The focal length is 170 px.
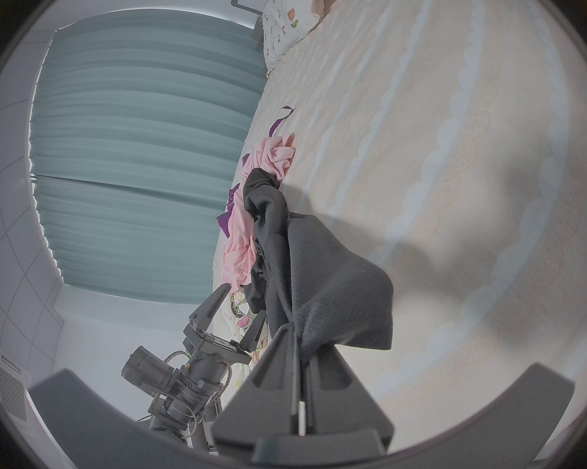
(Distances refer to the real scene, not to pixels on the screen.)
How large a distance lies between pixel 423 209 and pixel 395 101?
0.375 ft

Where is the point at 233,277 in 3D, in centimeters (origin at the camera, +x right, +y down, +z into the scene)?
(-11.6, 8.4, 31.5)

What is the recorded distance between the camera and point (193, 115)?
1072 mm

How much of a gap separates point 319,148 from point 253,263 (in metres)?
0.219

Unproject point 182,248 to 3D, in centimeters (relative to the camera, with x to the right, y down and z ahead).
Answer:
(-126.0, 15.5, 171.4)

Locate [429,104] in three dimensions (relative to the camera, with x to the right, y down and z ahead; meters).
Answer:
(0.111, -0.107, 0.093)

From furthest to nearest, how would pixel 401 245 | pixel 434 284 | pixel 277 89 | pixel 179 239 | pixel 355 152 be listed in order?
1. pixel 179 239
2. pixel 277 89
3. pixel 355 152
4. pixel 401 245
5. pixel 434 284

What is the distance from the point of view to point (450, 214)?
0.084 metres

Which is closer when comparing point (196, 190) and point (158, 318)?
point (196, 190)

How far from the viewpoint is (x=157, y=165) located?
1.177 metres

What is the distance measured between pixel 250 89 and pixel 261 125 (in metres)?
0.873

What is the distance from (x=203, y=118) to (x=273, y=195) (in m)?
1.435

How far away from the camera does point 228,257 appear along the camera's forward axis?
0.309m

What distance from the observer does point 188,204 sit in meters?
1.479

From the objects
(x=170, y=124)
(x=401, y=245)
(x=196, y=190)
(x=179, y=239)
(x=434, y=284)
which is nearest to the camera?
(x=434, y=284)

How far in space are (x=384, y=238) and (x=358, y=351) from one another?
102 mm

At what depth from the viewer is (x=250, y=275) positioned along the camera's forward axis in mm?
304

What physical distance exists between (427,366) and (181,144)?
5.631ft

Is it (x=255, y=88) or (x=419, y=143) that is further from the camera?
(x=255, y=88)

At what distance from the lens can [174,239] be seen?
162.6 centimetres

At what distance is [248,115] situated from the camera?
1.227 m

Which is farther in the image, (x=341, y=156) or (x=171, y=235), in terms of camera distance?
(x=171, y=235)

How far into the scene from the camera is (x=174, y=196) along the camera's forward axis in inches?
54.56
